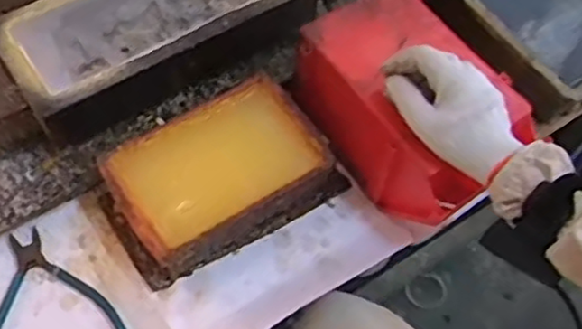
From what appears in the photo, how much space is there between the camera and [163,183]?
0.659 m

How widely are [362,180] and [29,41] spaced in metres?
0.373

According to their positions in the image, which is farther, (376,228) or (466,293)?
(466,293)

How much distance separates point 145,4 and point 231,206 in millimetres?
241

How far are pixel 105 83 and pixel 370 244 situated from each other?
31.3 centimetres

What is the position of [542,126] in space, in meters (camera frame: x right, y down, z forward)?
(0.314, -0.048, 0.841)

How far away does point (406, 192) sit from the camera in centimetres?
65.0

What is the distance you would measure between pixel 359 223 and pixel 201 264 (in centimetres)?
16.7

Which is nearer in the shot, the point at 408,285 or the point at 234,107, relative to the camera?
the point at 234,107

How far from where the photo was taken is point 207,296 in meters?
0.654

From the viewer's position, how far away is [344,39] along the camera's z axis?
67.9 centimetres

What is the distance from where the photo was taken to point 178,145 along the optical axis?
26.46 inches

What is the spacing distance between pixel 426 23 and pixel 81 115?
0.398m

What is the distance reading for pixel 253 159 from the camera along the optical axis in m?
0.680

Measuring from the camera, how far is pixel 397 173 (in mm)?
644

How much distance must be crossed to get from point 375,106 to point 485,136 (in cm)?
11.5

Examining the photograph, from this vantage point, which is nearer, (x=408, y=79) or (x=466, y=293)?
(x=408, y=79)

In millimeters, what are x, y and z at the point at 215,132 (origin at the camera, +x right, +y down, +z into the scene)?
(-76, -32, 678)

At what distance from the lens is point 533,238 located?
55.8cm

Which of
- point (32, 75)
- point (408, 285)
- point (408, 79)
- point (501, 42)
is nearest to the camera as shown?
point (408, 79)

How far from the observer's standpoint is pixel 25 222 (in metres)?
0.674

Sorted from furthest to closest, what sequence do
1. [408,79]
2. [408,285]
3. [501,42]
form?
[408,285], [501,42], [408,79]

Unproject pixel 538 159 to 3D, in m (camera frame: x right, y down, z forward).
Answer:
(0.200, -0.004, 0.548)
